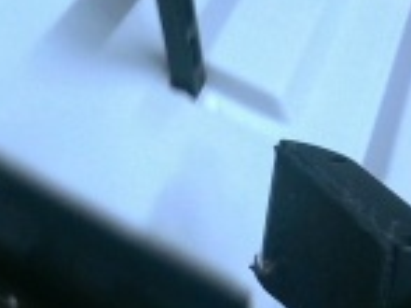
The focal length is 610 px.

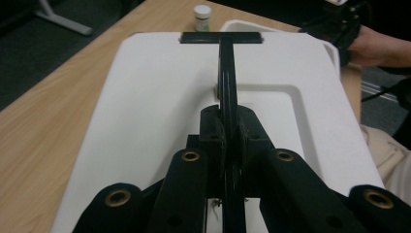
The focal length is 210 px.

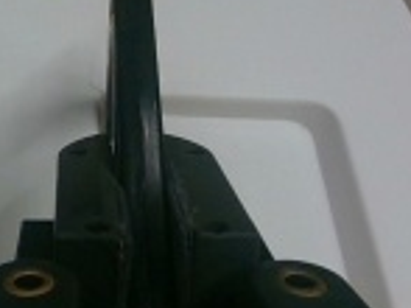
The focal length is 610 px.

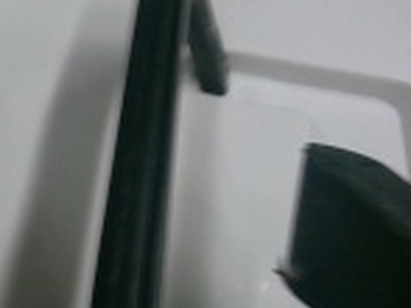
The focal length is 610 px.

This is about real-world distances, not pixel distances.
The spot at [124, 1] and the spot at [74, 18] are 0.016 metres apart.
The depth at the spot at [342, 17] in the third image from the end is 0.383 metres.
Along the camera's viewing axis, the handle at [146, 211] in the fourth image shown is 0.083 metres out.
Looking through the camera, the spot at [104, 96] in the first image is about 0.161 metres away.
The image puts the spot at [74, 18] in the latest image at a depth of 0.165 metres.
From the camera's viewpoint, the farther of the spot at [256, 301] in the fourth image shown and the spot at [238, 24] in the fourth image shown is the spot at [238, 24] in the fourth image shown.
